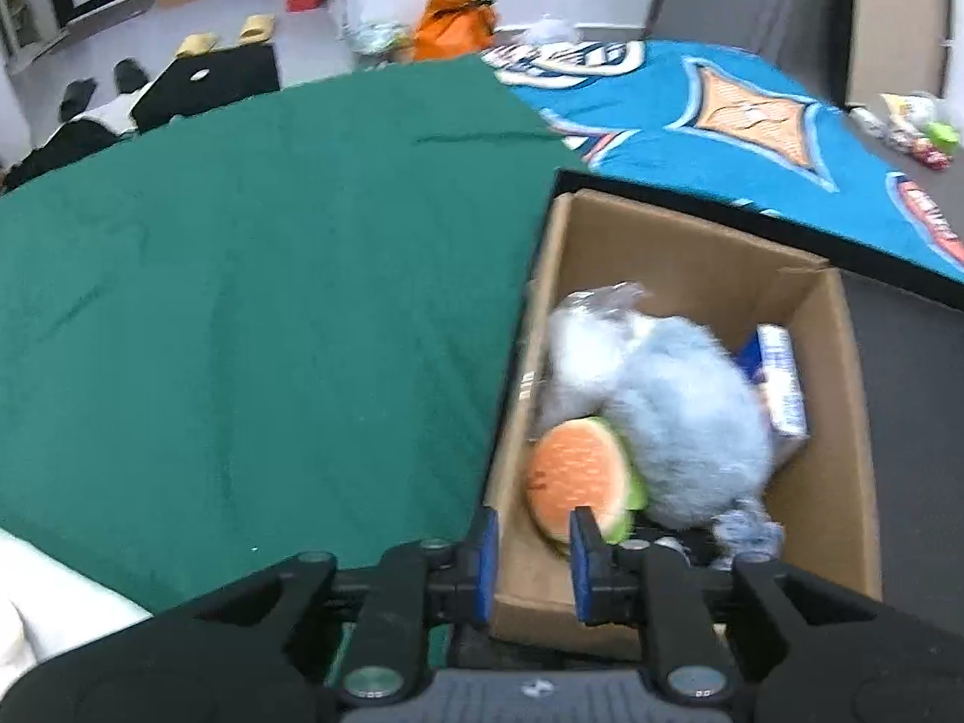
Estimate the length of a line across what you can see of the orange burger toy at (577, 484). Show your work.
Physical size ~ 5.0 cm
Endpoints: (525, 498), (633, 471)
Size in pixels = sqrt((633 - 525)**2 + (498 - 471)**2) = 111 px
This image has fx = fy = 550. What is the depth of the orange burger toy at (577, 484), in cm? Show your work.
Distance = focal length * physical size / size in pixels = 550 * 5.0 / 111 = 24.8 cm
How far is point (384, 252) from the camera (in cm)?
37.6
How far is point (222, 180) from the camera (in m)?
0.406
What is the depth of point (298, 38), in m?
1.402
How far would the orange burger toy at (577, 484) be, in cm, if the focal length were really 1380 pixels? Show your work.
Distance = focal length * physical size / size in pixels = 1380 * 5.0 / 111 = 62.2 cm
